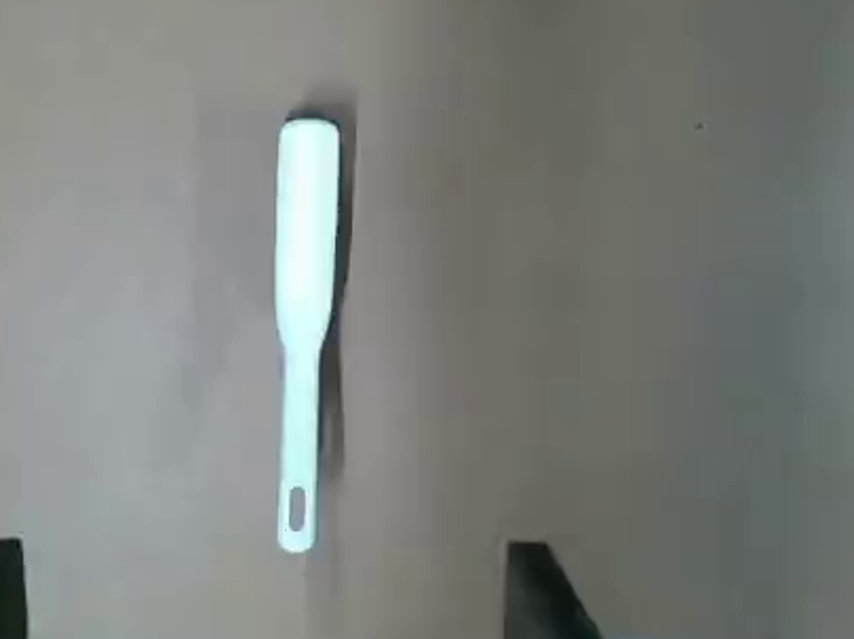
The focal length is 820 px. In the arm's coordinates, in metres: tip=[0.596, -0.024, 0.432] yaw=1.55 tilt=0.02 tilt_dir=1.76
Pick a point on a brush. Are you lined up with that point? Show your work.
Brush: pixel (304, 325)
Where the gripper would land: (299, 295)
Offset right in the picture ~ 0.003 m
Offset up in the picture ~ -0.020 m
Picture right, in the arm's axes = (cos(yaw), sin(yaw)) = (cos(1.55), sin(1.55)) = (0.021, 1.000)
Picture up, in the arm's axes = (-sin(yaw), cos(yaw)) = (-1.000, 0.021)
Move = offset right * picture right + offset up * picture up = 0.003 * (0.021, 1.000) + (-0.020) * (-1.000, 0.021) = (0.020, 0.003) m
Target = tip + move = (0.596, -0.024) + (0.020, 0.003) = (0.616, -0.021) m
Distance to move = sqrt(0.020**2 + 0.003**2) = 0.02022 m
Lined up (within 0.02 m)? 0.02022 >= 0.02, so no
